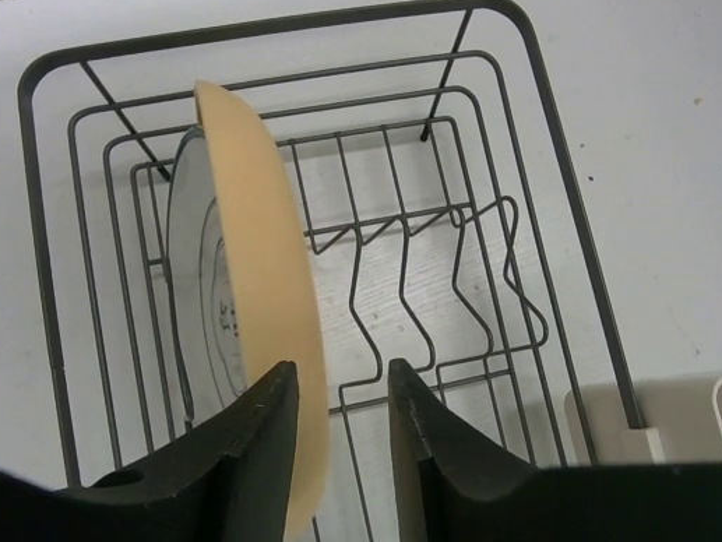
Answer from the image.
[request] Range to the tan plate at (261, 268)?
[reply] ~14.8 cm
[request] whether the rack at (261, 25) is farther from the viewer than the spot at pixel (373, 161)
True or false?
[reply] False
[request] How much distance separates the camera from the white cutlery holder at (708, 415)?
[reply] ~21.3 cm
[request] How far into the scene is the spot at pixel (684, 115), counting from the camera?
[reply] ~41.5 cm
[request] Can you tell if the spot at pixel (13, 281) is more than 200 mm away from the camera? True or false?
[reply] True
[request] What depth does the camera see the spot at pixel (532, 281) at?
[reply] ~37.7 cm
